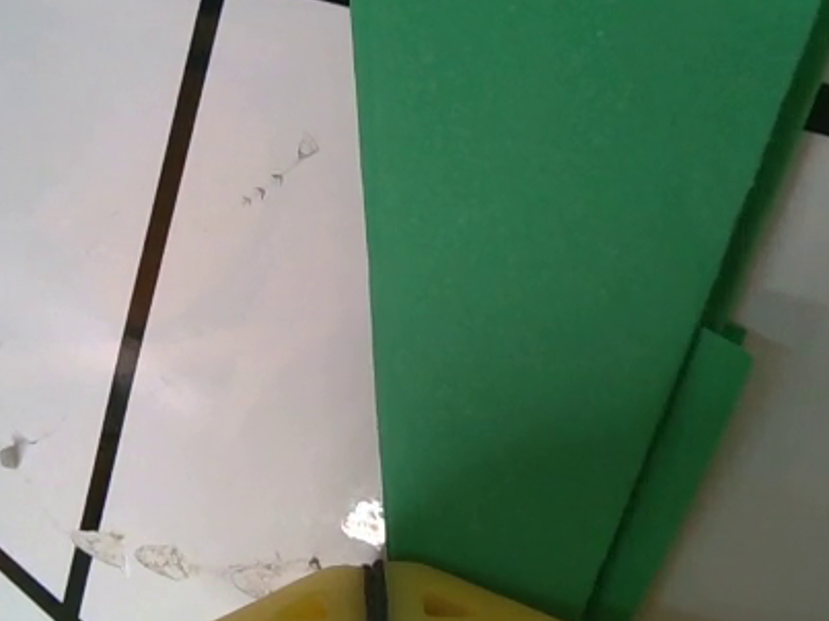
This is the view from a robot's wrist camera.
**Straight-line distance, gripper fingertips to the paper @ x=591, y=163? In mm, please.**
Approximately 56 mm.

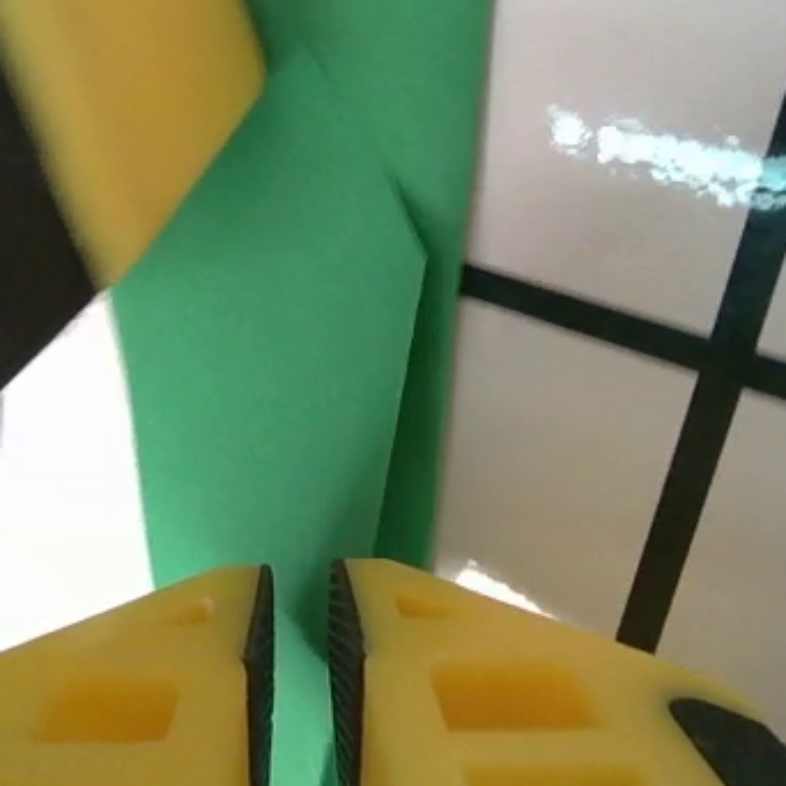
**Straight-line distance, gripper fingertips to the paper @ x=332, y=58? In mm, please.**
Approximately 60 mm.

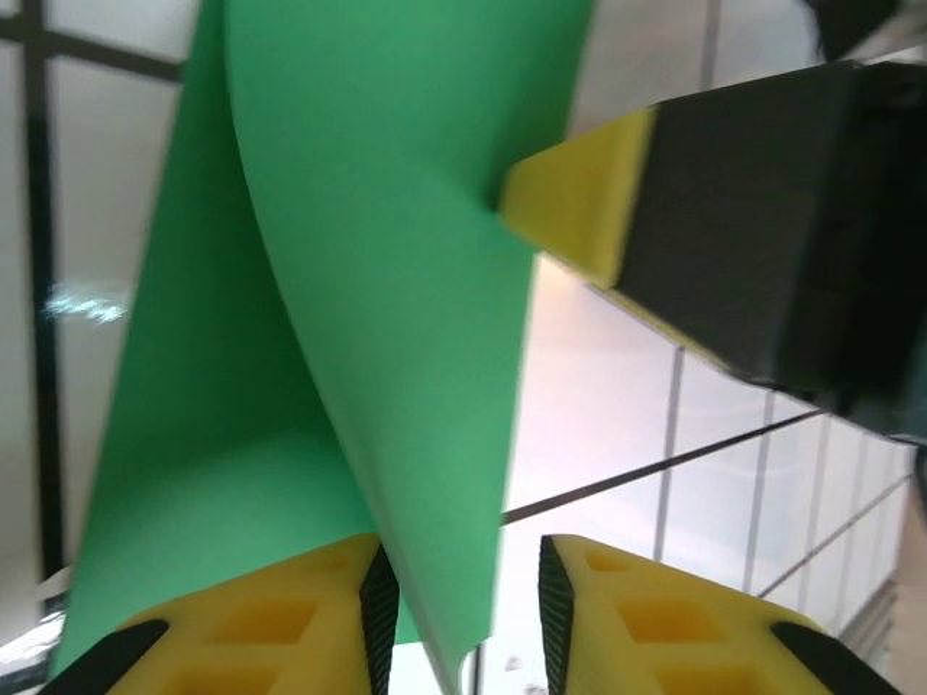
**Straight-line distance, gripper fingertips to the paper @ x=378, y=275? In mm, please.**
Approximately 64 mm.

